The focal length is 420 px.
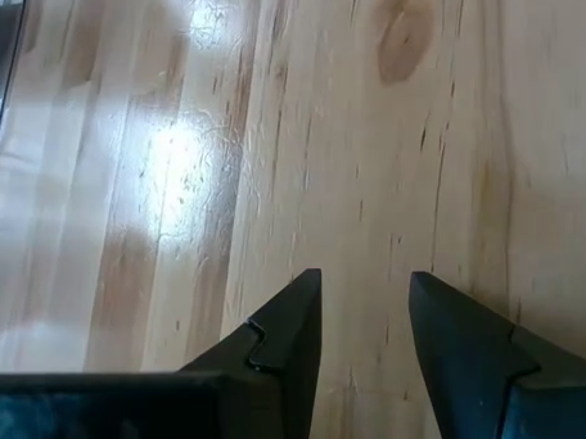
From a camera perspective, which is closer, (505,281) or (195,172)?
(505,281)

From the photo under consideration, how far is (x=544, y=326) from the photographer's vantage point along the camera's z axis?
0.088m

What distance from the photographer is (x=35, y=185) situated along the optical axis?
26.2 centimetres

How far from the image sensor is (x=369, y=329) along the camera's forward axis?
0.376 feet

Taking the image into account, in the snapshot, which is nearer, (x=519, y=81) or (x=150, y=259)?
(x=519, y=81)

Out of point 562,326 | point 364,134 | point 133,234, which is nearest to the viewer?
point 562,326

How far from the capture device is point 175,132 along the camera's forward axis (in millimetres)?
187

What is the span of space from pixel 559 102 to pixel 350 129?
5.9 cm

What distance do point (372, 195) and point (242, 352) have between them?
70 millimetres

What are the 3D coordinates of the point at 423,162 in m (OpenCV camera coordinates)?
(0.037, -0.016, 0.113)

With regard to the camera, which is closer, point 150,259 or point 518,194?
point 518,194

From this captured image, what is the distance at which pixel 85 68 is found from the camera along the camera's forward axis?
0.252 metres

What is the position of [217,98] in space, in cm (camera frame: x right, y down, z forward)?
(-3.0, -5.0, 17.4)

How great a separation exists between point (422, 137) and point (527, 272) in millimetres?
46

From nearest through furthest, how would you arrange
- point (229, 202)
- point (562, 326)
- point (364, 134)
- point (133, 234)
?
point (562, 326) → point (364, 134) → point (229, 202) → point (133, 234)

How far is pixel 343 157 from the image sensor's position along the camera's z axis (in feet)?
0.427

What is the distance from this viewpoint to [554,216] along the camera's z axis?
0.298 feet

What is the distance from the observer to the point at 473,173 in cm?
10.4

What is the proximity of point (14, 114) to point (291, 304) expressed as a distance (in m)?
0.301

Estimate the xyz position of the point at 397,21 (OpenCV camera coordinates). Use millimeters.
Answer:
(33, -62, 127)

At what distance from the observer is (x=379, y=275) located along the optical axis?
116mm

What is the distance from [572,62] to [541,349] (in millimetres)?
73

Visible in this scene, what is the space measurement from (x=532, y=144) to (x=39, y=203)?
258mm
